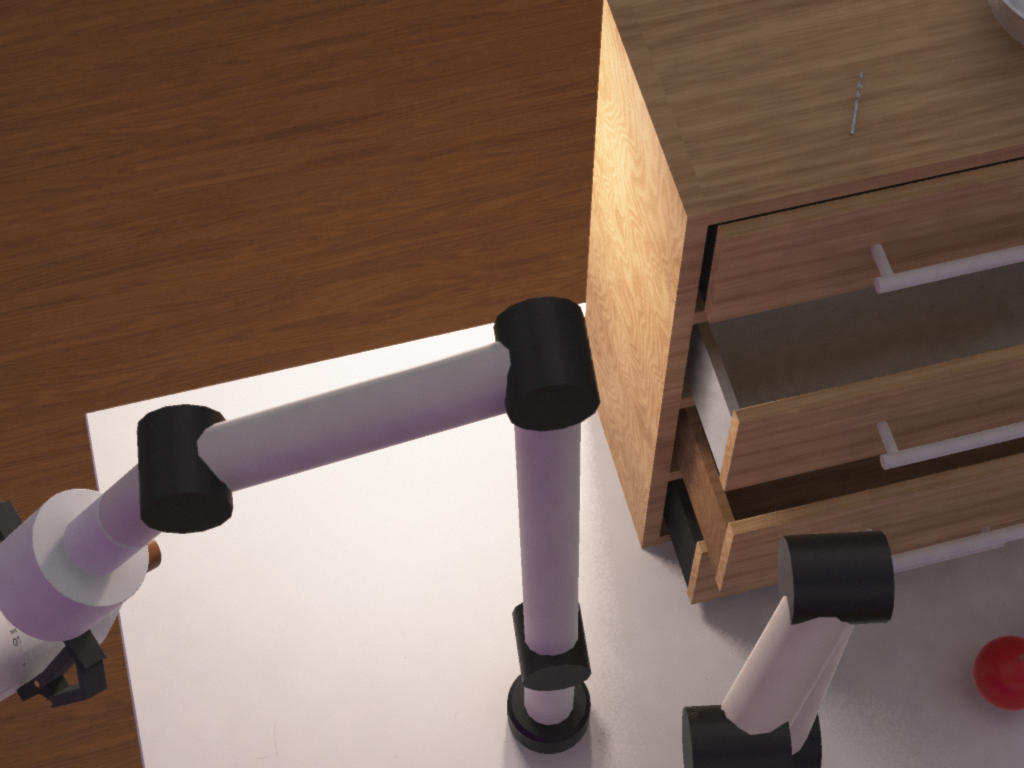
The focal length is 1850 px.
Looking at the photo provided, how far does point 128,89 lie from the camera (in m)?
3.07

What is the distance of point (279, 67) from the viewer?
309.0cm

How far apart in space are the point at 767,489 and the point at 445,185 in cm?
153.7

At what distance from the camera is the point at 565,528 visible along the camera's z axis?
1209 mm

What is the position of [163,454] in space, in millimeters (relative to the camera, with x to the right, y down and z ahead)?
(-200, 41, 1063)

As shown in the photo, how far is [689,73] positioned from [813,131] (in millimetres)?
95

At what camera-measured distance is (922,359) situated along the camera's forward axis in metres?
1.44

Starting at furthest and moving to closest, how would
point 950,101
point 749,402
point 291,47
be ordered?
point 291,47 > point 749,402 > point 950,101

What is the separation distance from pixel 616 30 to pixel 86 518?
0.49 m

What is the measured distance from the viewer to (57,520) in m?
1.16

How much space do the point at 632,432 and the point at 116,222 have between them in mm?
1578

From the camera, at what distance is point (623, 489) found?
1676 millimetres

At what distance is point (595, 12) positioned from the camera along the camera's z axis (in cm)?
314.7

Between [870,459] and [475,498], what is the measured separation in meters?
0.36

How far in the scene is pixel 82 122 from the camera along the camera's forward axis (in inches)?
119.46

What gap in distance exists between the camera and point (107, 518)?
3.652ft

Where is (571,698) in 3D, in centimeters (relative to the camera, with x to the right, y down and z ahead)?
(4.9, 25.7, 151.1)

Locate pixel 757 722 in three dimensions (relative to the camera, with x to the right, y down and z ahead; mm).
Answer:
(157, 216, 1180)

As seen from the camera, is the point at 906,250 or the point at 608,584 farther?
the point at 608,584

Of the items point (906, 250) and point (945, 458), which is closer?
point (906, 250)

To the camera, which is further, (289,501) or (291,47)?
(291,47)

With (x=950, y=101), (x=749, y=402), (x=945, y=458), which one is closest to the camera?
(x=950, y=101)

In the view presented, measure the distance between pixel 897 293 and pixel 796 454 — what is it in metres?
0.19
